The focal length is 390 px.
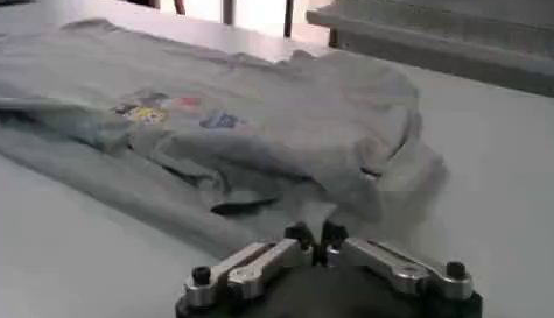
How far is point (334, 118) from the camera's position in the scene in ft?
1.262

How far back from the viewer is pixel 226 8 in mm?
2028

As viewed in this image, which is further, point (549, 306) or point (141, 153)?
point (141, 153)

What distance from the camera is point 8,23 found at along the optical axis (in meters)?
0.639

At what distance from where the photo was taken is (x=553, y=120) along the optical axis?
46.2cm

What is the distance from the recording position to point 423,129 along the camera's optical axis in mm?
415

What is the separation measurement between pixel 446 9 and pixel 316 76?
1092 mm

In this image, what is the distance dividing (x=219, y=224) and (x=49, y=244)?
10.4cm

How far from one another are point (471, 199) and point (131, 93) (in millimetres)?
338

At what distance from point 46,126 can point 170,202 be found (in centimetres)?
16.7

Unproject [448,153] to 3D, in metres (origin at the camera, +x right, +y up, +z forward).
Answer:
(0.172, 0.006, 0.374)

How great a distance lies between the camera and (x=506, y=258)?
0.255 metres

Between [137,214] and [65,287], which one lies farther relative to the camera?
[137,214]

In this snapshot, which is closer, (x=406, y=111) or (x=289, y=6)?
(x=406, y=111)

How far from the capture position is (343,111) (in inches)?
15.96

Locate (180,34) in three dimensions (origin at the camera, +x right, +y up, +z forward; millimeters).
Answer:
(-161, 209, 657)

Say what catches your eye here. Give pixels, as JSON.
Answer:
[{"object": "cloth", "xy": [320, 216]}]

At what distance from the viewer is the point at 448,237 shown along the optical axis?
0.886ft
